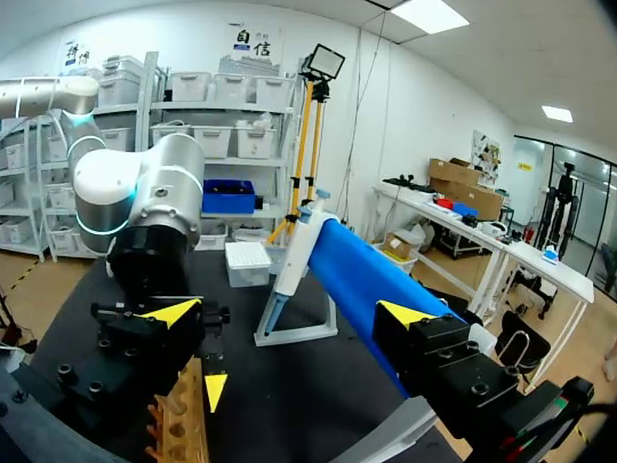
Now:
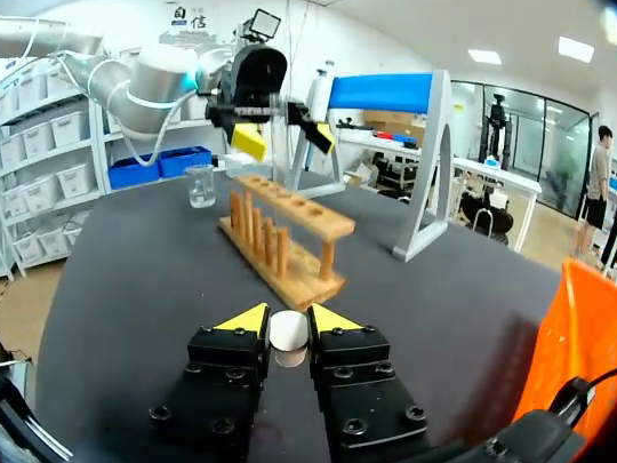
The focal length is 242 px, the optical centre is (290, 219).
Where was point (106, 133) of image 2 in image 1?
hidden
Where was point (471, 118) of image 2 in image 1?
[537, 180]
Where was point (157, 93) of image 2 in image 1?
[93, 223]
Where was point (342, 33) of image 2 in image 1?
[415, 76]
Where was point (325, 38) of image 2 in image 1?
[396, 80]
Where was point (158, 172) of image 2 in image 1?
hidden
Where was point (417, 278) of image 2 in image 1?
out of view
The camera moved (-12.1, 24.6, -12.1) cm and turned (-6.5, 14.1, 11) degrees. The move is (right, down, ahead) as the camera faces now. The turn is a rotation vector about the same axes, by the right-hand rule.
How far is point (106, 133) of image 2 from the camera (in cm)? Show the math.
In image 1: hidden, so can't triangulate
Depth ≈ 136.6 cm
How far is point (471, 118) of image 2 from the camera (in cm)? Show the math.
In image 1: (537, 180)
Lens distortion: too large to triangulate
Depth ≈ 402.3 cm
